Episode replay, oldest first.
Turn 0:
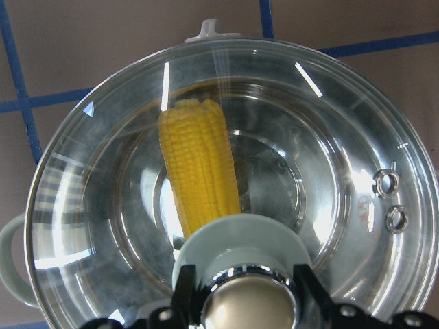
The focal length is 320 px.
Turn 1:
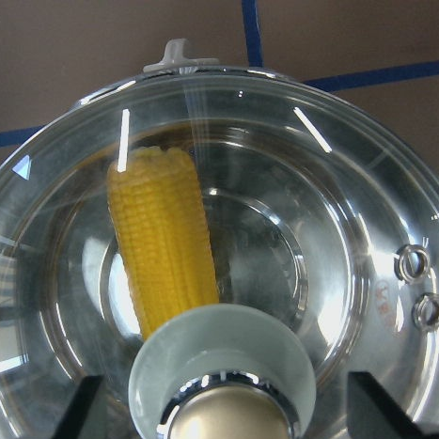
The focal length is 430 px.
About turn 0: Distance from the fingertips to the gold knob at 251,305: 29 mm.
